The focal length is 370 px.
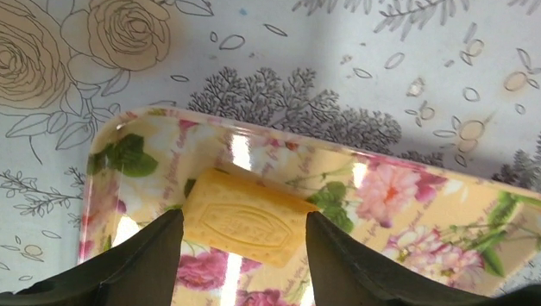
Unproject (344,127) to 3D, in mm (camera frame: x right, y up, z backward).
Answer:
(29, 10, -151)

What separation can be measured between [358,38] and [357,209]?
0.08 m

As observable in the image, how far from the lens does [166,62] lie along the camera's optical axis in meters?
0.13

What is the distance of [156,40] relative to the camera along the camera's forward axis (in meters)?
0.12

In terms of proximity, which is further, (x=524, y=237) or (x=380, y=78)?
(x=524, y=237)

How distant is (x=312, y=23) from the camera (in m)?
0.13

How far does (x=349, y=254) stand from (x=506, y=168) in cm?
12.3

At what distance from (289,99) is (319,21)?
0.096 ft

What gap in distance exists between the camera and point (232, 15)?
0.12 meters

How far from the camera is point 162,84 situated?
5.11 inches

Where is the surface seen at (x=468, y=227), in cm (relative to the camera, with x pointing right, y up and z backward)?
(10.0, -3.8, -19.1)

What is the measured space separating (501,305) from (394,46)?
0.11m

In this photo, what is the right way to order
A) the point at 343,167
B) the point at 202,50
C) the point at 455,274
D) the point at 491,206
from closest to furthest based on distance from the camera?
1. the point at 202,50
2. the point at 343,167
3. the point at 491,206
4. the point at 455,274

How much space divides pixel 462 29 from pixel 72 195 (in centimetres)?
16.3

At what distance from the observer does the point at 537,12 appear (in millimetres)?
137

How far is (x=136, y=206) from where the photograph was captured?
15.3 cm

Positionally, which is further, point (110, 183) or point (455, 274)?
point (455, 274)

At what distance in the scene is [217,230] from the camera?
0.15 m

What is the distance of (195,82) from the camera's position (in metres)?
0.13

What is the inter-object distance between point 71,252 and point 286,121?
118mm

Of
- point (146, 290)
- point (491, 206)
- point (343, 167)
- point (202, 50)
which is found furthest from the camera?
point (491, 206)

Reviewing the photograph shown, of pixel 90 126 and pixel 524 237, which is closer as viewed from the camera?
pixel 90 126

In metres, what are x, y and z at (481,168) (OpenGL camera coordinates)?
(0.097, -0.007, -0.175)
